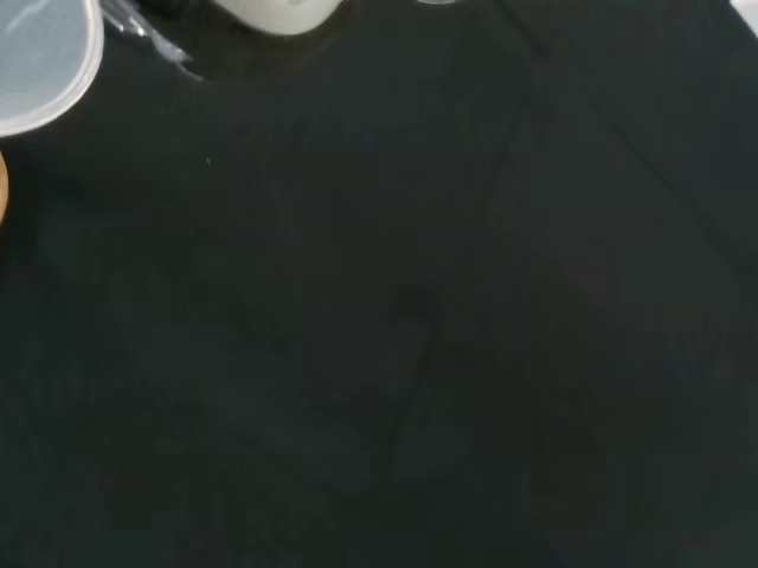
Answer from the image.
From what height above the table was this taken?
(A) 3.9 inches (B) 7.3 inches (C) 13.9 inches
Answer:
(C)
